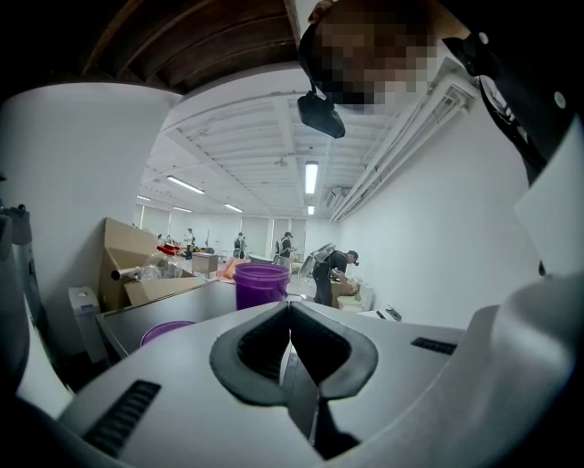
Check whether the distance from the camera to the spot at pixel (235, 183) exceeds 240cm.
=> Yes.
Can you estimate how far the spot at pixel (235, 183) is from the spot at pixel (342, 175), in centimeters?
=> They're about 250.1cm apart.
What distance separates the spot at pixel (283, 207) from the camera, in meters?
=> That's 4.407m.
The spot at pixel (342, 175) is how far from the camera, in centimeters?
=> Approximately 259.3cm.
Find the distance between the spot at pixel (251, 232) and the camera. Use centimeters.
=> That's 462.0cm.
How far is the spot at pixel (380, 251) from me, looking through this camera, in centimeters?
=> Around 214.3cm.
